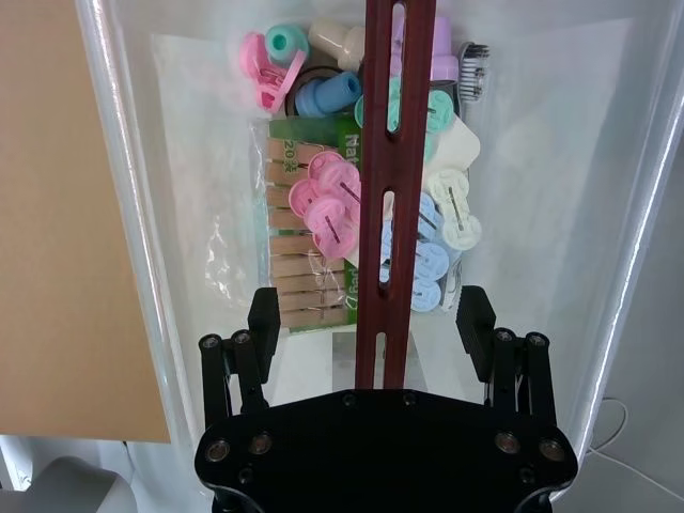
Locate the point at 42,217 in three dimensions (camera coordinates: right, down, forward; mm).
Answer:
(-255, -34, 356)

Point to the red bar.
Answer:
[390,192]

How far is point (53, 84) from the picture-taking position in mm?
310

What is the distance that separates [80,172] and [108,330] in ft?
0.511

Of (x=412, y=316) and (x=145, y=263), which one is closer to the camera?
(x=145, y=263)

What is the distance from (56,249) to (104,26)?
0.292 metres

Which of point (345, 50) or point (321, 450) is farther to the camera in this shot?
point (345, 50)

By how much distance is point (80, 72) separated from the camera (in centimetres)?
30.6

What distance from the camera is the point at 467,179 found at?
313 mm

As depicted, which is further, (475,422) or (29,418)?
(29,418)

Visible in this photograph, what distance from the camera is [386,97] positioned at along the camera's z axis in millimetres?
131

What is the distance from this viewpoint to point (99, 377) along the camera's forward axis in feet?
1.405

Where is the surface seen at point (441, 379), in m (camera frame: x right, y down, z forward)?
(0.081, 0.098, 0.332)

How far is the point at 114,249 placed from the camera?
0.369 metres

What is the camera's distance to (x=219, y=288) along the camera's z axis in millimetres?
336

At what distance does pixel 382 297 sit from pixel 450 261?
7.09 inches

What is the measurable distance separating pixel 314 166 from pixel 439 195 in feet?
0.293

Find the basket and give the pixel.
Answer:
[126,236]

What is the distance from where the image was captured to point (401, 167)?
139 mm
